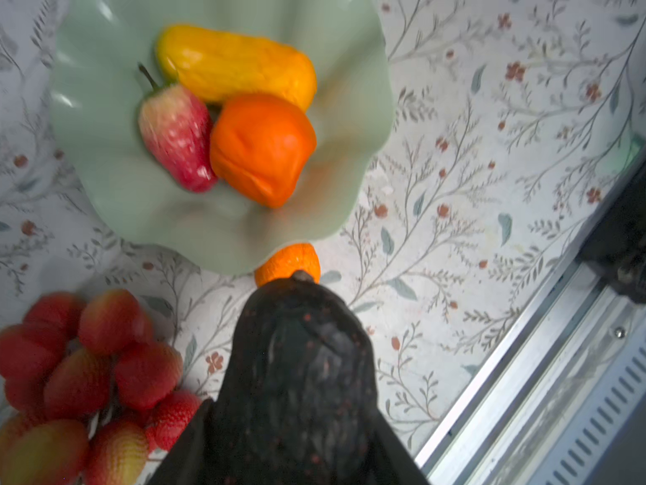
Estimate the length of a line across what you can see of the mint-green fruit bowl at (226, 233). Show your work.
Physical size ~ 21.8 cm
Edges: (56, 137), (387, 137)
Apparent size = 387 - 56 = 331 px
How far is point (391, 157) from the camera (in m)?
0.253
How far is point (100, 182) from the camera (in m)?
0.181
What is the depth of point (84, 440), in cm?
15.8
